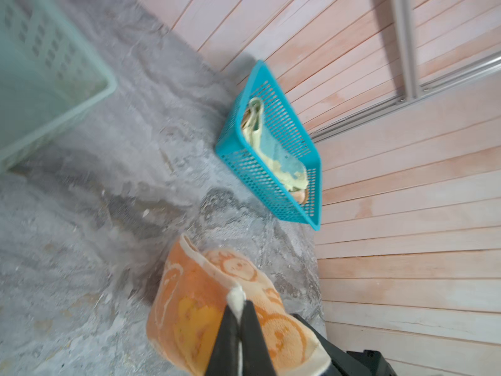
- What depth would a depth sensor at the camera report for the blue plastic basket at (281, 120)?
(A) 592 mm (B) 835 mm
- (A)
